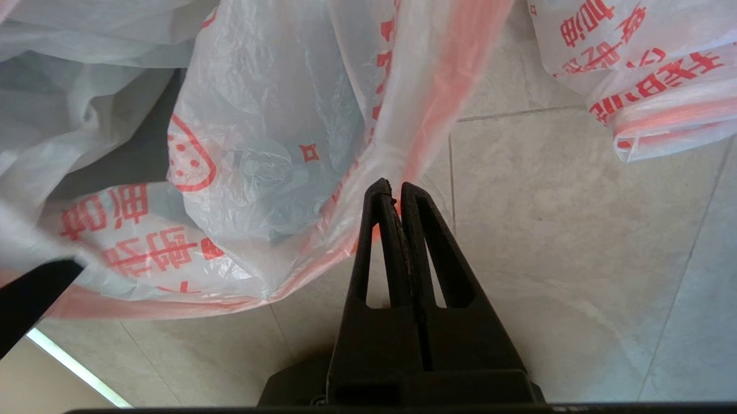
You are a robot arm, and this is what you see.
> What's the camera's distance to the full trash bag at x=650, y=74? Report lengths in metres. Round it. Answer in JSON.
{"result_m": 0.24}
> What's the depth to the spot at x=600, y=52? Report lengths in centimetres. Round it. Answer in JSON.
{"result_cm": 25}
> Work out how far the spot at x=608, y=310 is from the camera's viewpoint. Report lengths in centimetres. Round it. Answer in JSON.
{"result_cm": 54}
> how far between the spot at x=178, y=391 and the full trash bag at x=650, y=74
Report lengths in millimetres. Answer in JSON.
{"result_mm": 937}
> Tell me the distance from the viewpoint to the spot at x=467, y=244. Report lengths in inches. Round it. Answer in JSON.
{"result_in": 20}
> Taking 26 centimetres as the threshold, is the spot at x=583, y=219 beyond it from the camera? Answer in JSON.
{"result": true}
